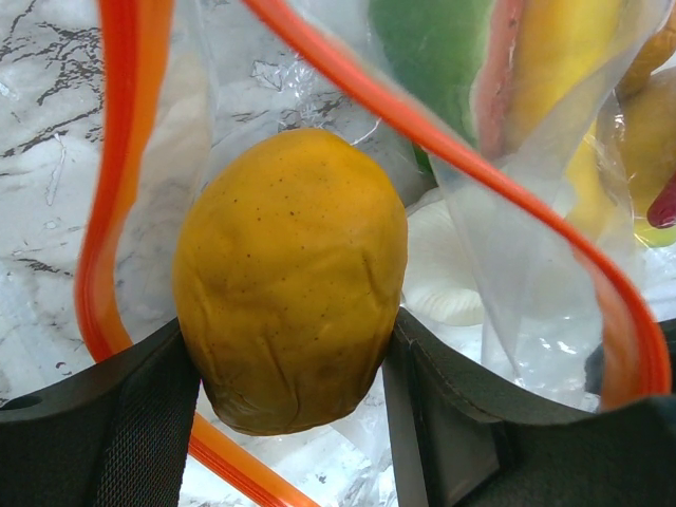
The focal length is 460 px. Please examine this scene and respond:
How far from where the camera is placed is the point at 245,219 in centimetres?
9.6

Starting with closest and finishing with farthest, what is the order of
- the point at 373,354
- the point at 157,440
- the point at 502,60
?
the point at 157,440 → the point at 373,354 → the point at 502,60

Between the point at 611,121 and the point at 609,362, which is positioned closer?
the point at 609,362

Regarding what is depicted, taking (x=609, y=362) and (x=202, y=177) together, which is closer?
(x=609, y=362)

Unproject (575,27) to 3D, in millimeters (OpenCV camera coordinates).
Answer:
(79, -75, 156)

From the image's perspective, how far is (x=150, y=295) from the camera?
0.489ft

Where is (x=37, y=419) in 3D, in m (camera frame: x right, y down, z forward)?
(-0.038, 0.021, 0.055)

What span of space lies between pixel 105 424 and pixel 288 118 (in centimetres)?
11.1

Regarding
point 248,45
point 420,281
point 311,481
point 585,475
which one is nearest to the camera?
point 585,475

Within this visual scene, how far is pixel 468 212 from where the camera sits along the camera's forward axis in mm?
181

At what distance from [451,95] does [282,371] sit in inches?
3.86

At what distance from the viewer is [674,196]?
0.173m

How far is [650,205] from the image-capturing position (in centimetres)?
18.1

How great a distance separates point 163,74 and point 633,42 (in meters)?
0.160

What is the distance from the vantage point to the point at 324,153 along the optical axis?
10.0 centimetres

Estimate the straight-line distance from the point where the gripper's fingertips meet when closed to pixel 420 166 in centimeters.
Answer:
7.8

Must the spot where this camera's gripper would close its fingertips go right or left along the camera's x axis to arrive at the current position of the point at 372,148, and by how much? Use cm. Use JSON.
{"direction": "right", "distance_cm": 2.7}

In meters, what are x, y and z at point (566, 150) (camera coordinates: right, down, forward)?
(0.085, -0.038, 0.174)

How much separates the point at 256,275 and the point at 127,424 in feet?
0.121

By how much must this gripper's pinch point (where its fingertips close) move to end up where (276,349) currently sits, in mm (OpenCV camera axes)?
(1, 1, -46)

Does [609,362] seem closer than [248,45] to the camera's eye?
Yes

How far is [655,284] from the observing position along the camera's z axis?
30.8cm

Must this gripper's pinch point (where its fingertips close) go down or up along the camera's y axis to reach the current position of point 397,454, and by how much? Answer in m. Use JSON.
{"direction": "down", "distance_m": 0.030}

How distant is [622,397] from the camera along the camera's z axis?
3.90 inches

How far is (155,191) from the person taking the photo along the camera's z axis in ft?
0.456

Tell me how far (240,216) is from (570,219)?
14.4 centimetres

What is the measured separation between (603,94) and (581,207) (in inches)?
1.65
